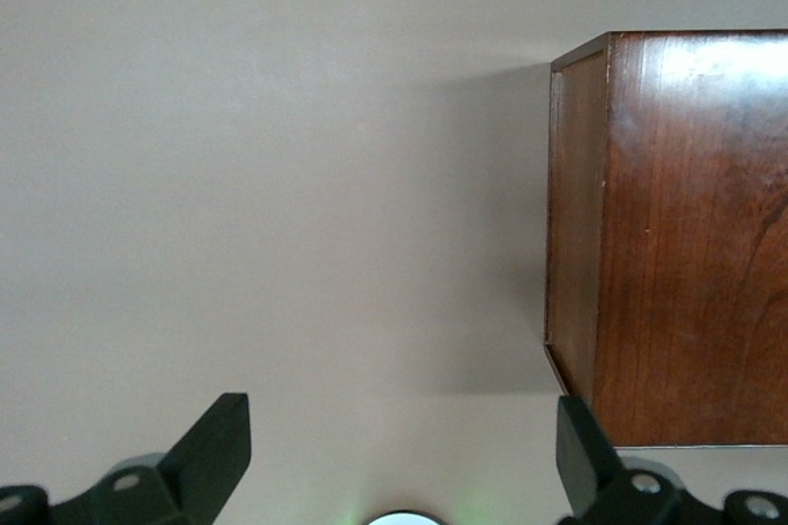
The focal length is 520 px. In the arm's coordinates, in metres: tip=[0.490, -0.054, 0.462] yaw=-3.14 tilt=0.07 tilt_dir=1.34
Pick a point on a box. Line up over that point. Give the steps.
Box: at (715, 235)
Going straight down, the gripper lands at: (433, 217)
Offset right in the picture ~ 0.228 m
Offset up in the picture ~ 0.012 m (measured in the arm's xy plane; from this camera angle, the point appears below the landing spot)
Picture right, in the arm's axes = (cos(yaw), sin(yaw)) = (cos(-3.14), sin(-3.14)) = (-1.000, -0.002)
Picture up, in the arm's axes = (-sin(yaw), cos(yaw)) = (0.002, -1.000)
Move = offset right * picture right + offset up * picture up = 0.228 * (-1.000, -0.002) + 0.012 * (0.002, -1.000) = (-0.228, -0.012) m
Target = tip + move = (0.490, -0.054) + (-0.228, -0.012) = (0.262, -0.066) m
Distance to move = sqrt((-0.228)**2 + (-0.012)**2) = 0.228 m
Lined up to begin with (within 0.02 m)? 0.228 >= 0.02, so no
